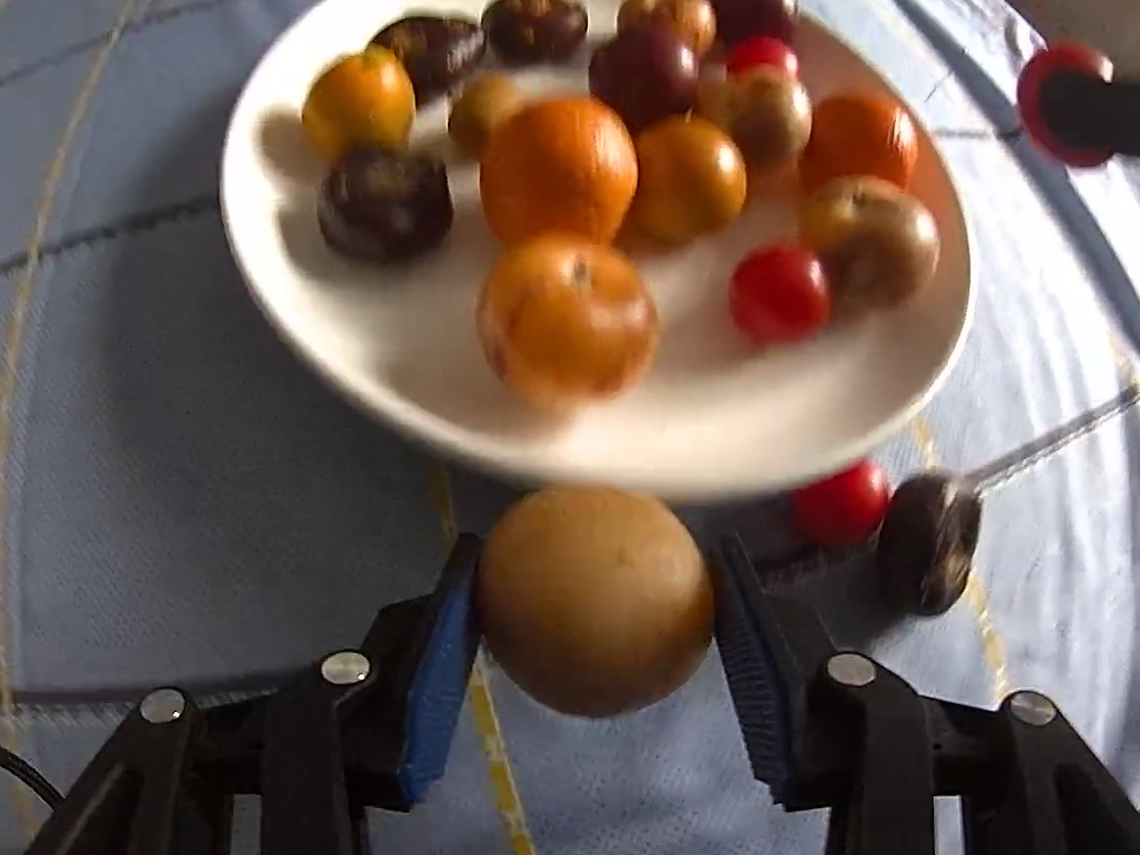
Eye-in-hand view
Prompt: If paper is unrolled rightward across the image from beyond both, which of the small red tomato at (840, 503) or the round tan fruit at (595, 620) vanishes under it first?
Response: the round tan fruit

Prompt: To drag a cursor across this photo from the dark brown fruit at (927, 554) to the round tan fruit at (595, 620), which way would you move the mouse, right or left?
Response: left

